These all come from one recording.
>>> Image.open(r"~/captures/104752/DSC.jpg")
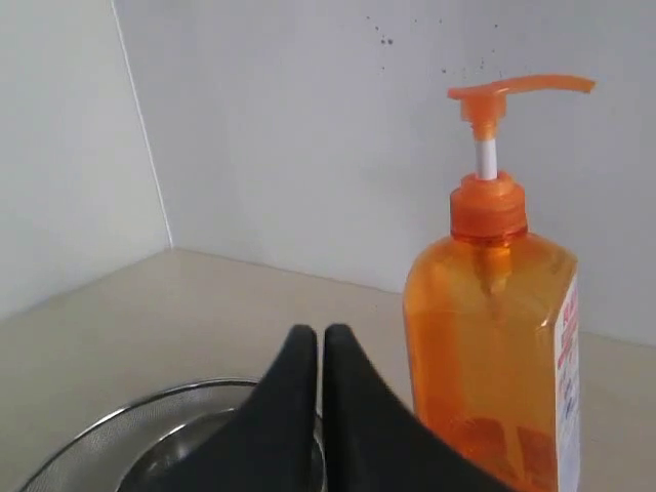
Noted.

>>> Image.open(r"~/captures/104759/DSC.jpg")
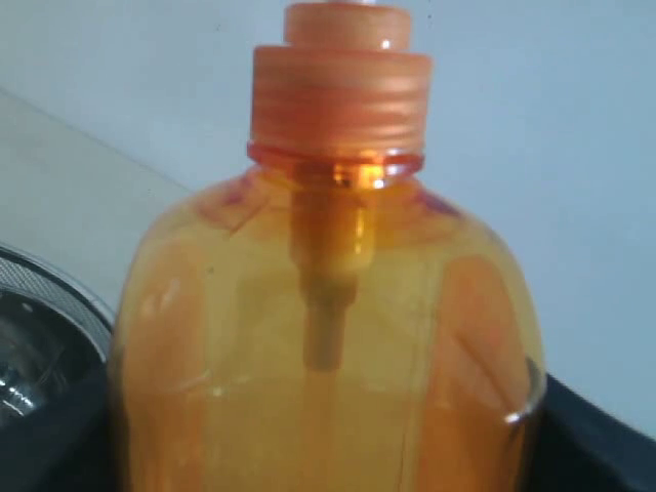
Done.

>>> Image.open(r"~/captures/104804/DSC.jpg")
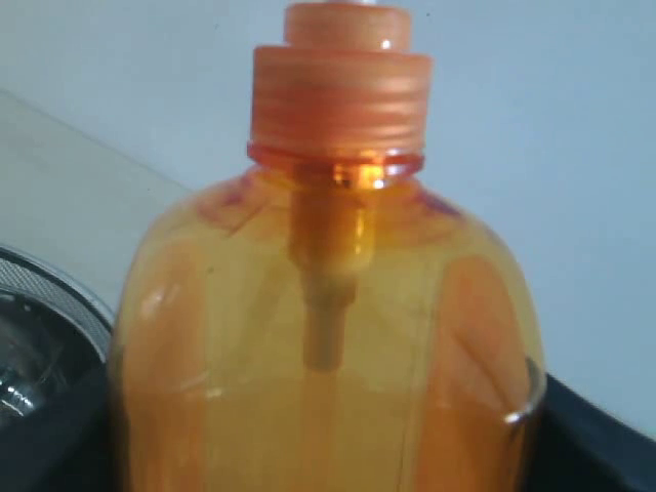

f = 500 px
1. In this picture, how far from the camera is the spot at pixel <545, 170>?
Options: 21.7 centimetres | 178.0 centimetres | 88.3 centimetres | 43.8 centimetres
43.8 centimetres
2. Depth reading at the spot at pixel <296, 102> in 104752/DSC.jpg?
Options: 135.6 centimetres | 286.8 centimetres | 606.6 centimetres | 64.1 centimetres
64.1 centimetres
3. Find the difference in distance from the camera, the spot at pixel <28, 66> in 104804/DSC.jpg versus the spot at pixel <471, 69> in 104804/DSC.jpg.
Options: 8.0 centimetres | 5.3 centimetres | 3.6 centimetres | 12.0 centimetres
12.0 centimetres
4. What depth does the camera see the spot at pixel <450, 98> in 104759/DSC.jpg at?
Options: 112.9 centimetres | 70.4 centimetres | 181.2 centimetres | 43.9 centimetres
43.9 centimetres
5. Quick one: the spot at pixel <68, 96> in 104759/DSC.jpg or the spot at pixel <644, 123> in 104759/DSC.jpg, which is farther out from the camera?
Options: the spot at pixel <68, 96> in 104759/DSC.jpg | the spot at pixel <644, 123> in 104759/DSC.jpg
the spot at pixel <68, 96> in 104759/DSC.jpg
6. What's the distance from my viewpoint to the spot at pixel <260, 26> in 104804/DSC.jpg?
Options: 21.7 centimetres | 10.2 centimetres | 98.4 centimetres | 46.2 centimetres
46.2 centimetres
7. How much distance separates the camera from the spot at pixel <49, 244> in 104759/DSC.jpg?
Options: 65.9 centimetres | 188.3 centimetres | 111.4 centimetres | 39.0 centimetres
39.0 centimetres
